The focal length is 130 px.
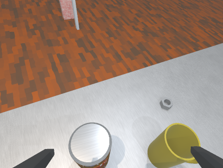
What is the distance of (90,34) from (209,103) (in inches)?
68.25

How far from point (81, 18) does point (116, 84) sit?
1993mm

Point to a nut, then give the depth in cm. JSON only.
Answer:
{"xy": [167, 101], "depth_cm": 39.7}

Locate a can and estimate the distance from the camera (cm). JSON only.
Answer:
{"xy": [91, 147], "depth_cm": 19.9}

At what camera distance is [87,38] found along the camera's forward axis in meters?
1.816

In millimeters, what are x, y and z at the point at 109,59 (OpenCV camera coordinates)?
(-16, -285, 1594)

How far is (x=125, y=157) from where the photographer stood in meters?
0.299

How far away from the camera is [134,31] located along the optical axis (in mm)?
2027

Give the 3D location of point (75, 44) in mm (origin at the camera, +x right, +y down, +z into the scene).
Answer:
(-432, -484, 1728)

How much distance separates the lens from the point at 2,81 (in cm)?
130.5

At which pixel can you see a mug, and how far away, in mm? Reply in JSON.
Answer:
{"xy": [177, 144], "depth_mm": 282}

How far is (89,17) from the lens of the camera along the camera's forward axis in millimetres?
2163

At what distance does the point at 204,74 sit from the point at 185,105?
0.187 metres

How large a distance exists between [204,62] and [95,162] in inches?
23.04

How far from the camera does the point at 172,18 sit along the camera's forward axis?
2.409 metres

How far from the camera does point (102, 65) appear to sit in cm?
151.5

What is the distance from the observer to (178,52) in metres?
1.769
